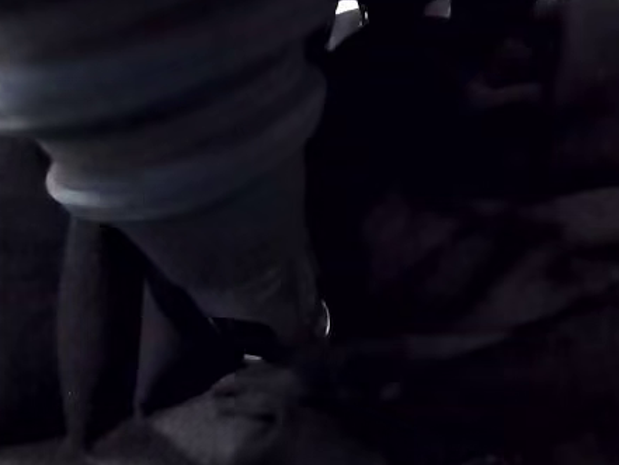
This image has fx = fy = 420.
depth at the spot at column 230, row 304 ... 78 millimetres
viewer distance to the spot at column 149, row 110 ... 64 millimetres
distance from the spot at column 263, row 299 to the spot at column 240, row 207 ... 22 millimetres
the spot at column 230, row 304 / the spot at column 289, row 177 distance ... 28 millimetres
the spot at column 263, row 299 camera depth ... 78 millimetres
